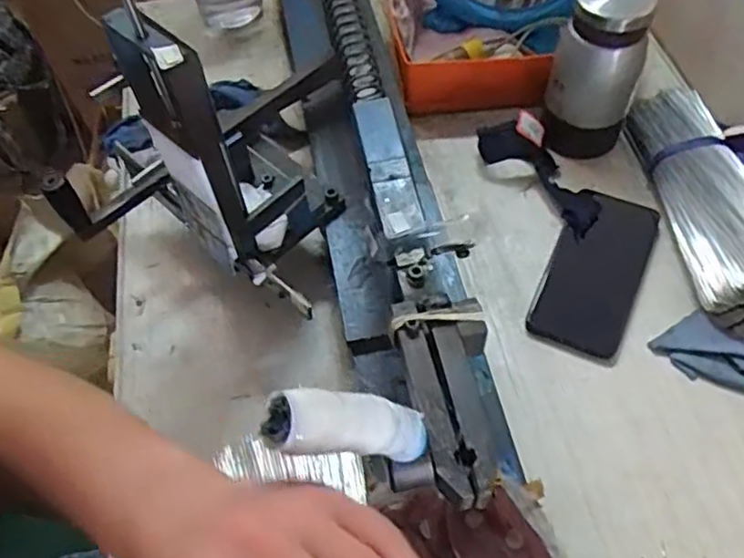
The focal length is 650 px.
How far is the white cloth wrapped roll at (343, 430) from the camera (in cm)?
28.3
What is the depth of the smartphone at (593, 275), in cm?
57.5
